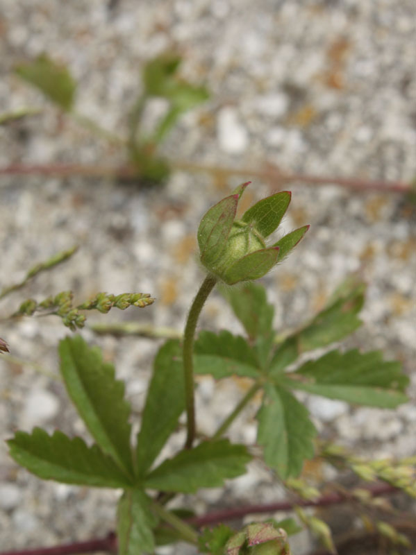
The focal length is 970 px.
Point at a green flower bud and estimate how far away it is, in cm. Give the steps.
Pixel: (244, 237)
Edges: (202, 262), (289, 201)
Span in the image = sqrt((289 - 202)^2 + (262 - 201)^2) = 106 px
Actual span ≈ 1.1 cm
Distance = focal length * actual span / span in the image = 970 * 1.1 / 106 = 10.1 cm
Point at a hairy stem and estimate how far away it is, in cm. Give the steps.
Pixel: (189, 354)
Edges: (185, 446), (208, 274)
Span in the image = sqrt((208 - 185)^2 + (446 - 274)^2) = 174 px
Actual span ≈ 2.0 cm
Distance = focal length * actual span / span in the image = 970 * 2.0 / 174 = 11.1 cm
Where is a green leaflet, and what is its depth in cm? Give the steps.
Pixel: (98, 398)
Edges: (69, 337), (131, 474)
Span in the image = sqrt((131 - 69)^2 + (474 - 337)^2) = 150 px
Actual span ≈ 1.9 cm
Distance = focal length * actual span / span in the image = 970 * 1.9 / 150 = 12.3 cm
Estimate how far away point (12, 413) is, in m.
0.155
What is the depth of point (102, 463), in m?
0.122
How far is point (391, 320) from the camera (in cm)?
16.1
